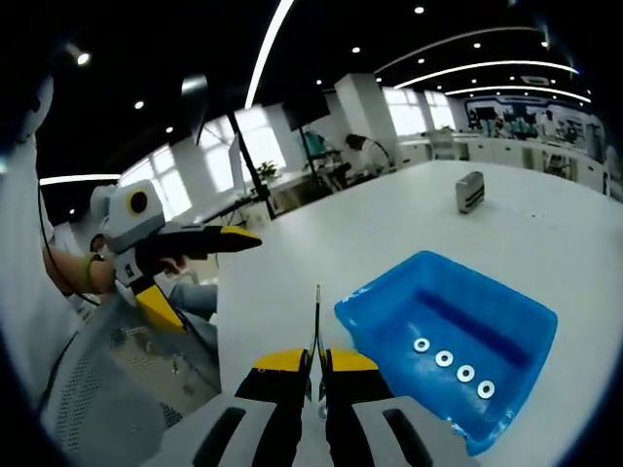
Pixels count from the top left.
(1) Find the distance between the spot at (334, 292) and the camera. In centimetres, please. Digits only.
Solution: 27.5
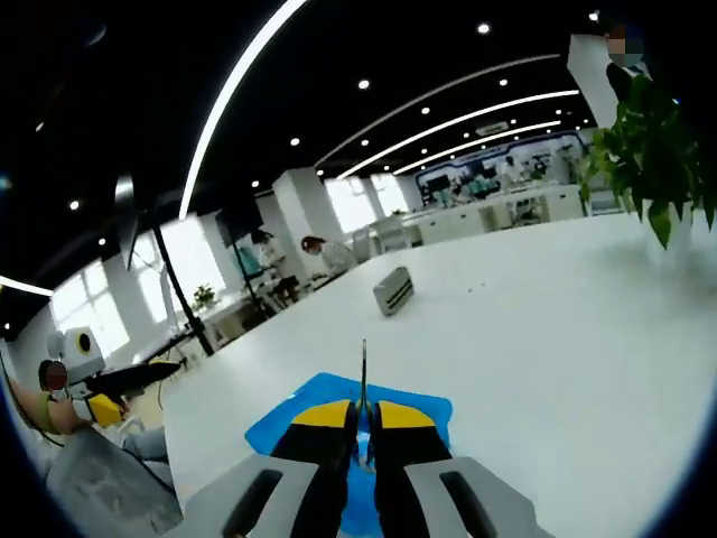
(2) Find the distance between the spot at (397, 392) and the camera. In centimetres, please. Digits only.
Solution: 18.7
